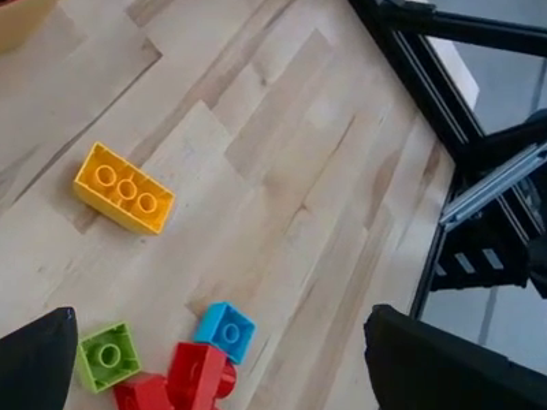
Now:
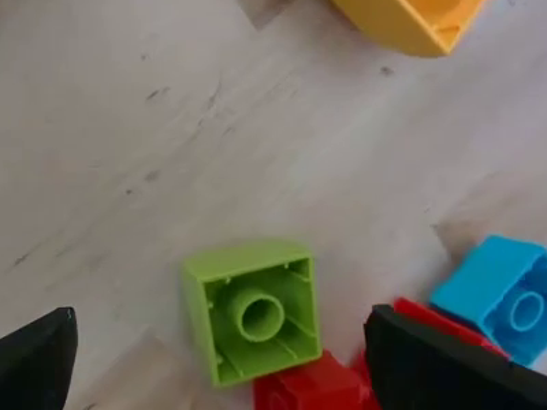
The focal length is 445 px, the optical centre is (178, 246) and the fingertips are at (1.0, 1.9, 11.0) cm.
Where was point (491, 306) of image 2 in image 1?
[212, 332]
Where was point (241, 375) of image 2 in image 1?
[106, 384]
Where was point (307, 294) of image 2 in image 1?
[127, 340]
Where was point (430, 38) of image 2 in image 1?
[149, 229]
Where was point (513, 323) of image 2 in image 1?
[227, 339]
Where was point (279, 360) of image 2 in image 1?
[122, 375]
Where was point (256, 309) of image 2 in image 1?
[107, 352]
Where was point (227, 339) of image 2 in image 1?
[96, 369]
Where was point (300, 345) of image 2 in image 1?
[131, 367]
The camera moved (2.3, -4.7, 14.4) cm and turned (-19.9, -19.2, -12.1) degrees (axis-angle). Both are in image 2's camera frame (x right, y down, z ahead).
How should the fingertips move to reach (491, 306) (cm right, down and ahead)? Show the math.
Match in image 1: (212, 332)
Lens distortion: small
With the camera's turn undone = (212, 332) rotated by (19.9, 19.2, 12.1) degrees = (367, 199)
Disparity in x = 367 - 491 = -124 px
Pixels from centre = 367 - 178 = 189 px
Depth = (focal length * move right - pixels from centre * move ahead) / disparity = (445 * 2.3 - 189 * 14.4) / (-124) = (1023.5 - 2721.6) / (-124) = -1698.1 / (-124) = 13.7 cm
Right of the camera ~ 9.8 cm
Down from the camera ~ 1.9 cm
From the fingertips = (right, down, depth) - fingertips = (9.8, 1.9, 13.7) - (1.0, 1.9, 11.0) = (8.8, 0.0, 2.7) cm
Would the fingertips close on that exact spot? no
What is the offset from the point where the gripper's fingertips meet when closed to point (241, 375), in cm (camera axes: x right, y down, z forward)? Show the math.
Match in image 1: (106, 384)
Lens distortion: small
With the camera's turn undone = (106, 384) rotated by (19.9, 19.2, 12.1) degrees = (247, 223)
Disparity in y = 223 - 375 = -152 px
Pixels from centre = 223 - 246 = -23 px
Depth = (focal length * move down - pixels from centre * move ahead) / disparity = (445 * (-4.7) - (-23) * 14.4) / (-152) = (-2091.5 - (-331.2)) / (-152) = -1760.3 / (-152) = 11.6 cm
Right of the camera = (x - centre x) * depth / focal length = (241 - 178) * 11.6 / 445 = 1.6 cm
Down from the camera = (y - centre y) * depth / focal length = (375 - 246) * 11.6 / 445 = 3.4 cm
From the fingertips = (right, down, depth) - fingertips = (1.6, 3.4, 11.6) - (1.0, 1.9, 11.0) = (0.6, 1.5, 0.6) cm
Would the fingertips close on that exact spot? maybe
